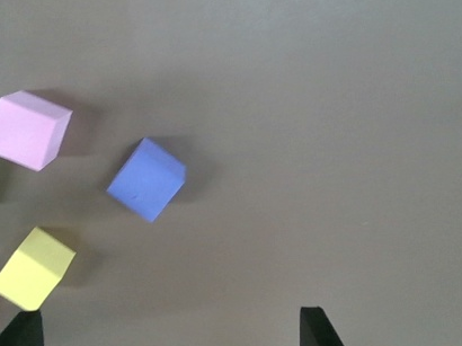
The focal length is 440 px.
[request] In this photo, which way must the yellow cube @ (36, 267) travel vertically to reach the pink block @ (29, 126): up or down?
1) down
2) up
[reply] 2) up
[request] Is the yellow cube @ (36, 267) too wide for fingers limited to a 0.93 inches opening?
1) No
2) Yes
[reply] 2) Yes
